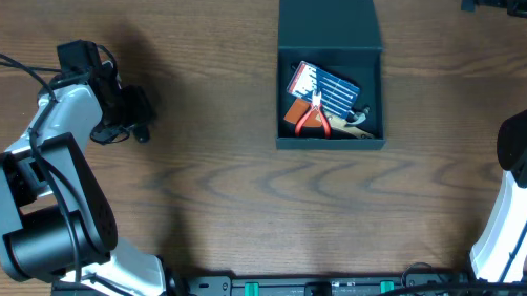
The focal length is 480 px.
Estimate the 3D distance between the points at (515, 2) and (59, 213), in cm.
64.8
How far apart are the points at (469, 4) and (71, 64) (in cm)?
61.6
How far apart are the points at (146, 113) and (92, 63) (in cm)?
13.0
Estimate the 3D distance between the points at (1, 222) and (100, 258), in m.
0.097
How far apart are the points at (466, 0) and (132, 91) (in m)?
0.578
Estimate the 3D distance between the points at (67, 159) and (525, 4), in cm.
64.3
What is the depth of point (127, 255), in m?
0.599
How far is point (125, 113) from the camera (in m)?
0.801
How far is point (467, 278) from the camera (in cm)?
70.8
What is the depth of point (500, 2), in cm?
72.0
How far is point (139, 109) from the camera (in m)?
0.830
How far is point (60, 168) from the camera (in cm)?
45.6
